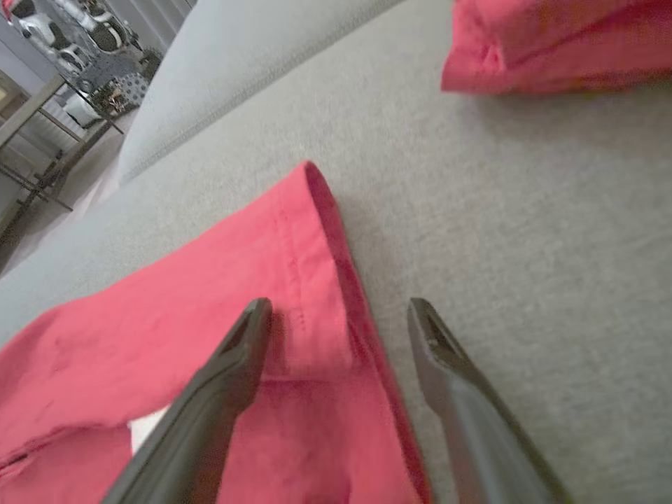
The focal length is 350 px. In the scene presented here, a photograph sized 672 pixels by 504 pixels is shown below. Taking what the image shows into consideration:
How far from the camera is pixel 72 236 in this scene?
360mm

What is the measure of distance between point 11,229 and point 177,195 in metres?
2.953

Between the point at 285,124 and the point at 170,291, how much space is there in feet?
0.491

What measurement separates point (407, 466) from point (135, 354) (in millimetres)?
127

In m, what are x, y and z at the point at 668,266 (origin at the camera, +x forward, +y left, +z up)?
(0.090, -0.089, -0.004)

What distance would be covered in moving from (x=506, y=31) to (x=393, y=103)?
8.8 centimetres

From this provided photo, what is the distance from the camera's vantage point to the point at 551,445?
3.08 inches

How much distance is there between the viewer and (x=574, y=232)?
10.6cm

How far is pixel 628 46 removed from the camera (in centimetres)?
10.5

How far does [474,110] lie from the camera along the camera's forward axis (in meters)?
0.156

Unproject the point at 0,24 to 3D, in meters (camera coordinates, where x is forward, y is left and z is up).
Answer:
(2.726, 2.679, 1.830)

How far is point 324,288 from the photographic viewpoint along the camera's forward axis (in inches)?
4.45

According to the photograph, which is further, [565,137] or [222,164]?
[222,164]

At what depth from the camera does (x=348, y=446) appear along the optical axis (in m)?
0.095

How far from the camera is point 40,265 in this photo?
0.360 meters

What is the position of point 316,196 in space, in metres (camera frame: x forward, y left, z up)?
(0.150, 0.008, 0.023)

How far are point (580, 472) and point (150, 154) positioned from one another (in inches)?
24.44

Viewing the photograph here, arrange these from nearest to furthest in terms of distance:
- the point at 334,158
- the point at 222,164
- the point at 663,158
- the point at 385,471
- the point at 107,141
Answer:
the point at 385,471, the point at 663,158, the point at 334,158, the point at 222,164, the point at 107,141

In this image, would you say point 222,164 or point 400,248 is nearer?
point 400,248

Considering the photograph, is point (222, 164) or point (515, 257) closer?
point (515, 257)

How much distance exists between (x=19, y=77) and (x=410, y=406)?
4.035 m

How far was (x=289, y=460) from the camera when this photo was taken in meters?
0.100

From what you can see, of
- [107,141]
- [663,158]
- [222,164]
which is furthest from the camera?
[107,141]
